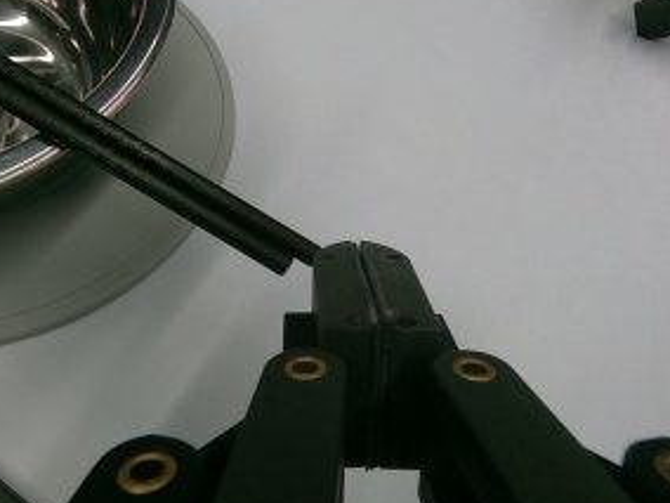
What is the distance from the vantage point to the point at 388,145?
18.6 centimetres

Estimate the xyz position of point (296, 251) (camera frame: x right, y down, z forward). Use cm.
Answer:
(-0.7, 0.0, 8.7)

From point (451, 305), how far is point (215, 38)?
0.432ft

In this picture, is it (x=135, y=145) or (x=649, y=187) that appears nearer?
(x=135, y=145)

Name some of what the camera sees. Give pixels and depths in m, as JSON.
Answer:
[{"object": "black carbon-weave rod", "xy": [107, 154], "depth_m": 0.103}]

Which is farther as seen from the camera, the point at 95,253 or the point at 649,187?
the point at 649,187

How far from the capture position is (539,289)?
0.171 meters

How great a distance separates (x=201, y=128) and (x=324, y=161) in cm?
4.3

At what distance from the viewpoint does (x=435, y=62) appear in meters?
0.209

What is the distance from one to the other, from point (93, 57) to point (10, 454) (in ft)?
0.383

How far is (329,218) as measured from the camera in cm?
16.8

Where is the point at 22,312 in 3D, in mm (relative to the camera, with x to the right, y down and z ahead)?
(-84, 17, 134)

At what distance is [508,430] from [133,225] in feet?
0.407

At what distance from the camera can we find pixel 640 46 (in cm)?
23.5

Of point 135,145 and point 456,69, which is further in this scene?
point 456,69

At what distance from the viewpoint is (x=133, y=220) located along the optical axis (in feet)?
0.493

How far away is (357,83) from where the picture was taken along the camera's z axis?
19.6 centimetres

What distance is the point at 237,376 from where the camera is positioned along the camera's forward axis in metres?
0.141
